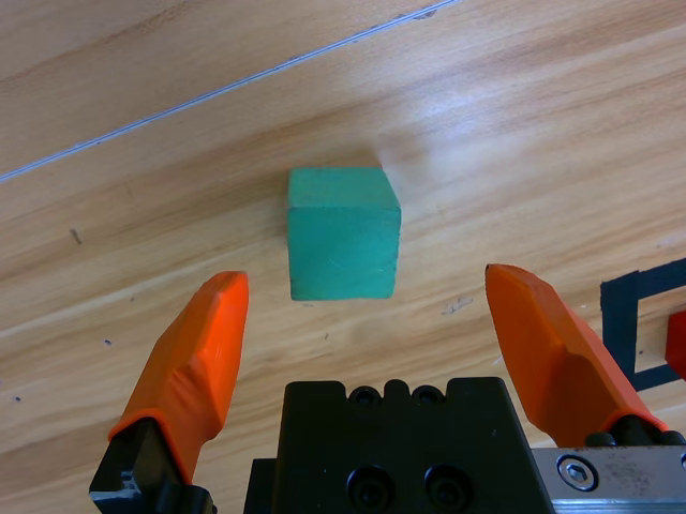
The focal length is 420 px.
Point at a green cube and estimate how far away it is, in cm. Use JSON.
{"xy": [343, 231], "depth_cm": 15.0}
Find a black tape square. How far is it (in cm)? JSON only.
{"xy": [632, 322], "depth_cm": 24.0}
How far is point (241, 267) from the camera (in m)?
0.202
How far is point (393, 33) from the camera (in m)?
0.155
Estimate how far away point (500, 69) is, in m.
0.164
